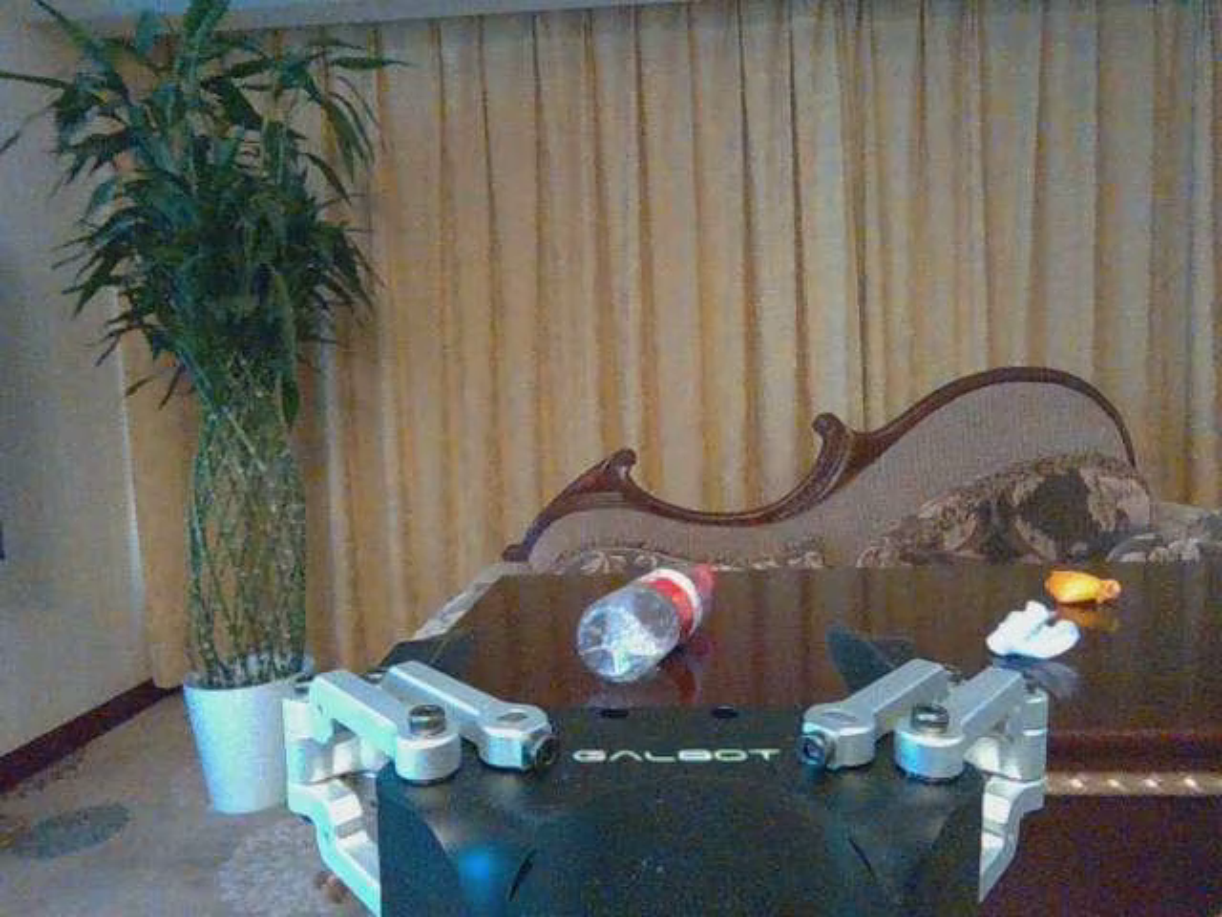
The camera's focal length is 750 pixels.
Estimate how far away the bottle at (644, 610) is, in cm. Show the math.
True size ≈ 6.2 cm
Opposite edges: (630, 584), (668, 654)
Apparent size = √((668 - 630)² + (654 - 584)²) = 80 px
Distance from the camera = focal length × true size / apparent size = 750 × 6.2 / 80 = 58.1 cm
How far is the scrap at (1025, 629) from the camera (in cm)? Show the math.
True size ≈ 4.4 cm
Opposite edges: (1009, 613), (1052, 656)
Apparent size = √((1052 - 1009)² + (656 - 613)²) = 61 px
Distance from the camera = focal length × true size / apparent size = 750 × 4.4 / 61 = 54.1 cm
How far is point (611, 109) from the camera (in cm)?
253.5
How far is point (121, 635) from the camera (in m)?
2.63
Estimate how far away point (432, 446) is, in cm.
266.3
